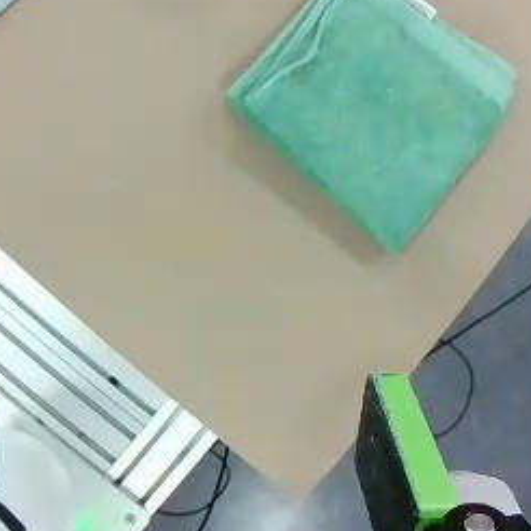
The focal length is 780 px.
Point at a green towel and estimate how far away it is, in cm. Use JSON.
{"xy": [378, 98], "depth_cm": 58.6}
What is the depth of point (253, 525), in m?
1.42
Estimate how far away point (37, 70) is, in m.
0.60
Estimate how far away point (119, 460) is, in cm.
70.0
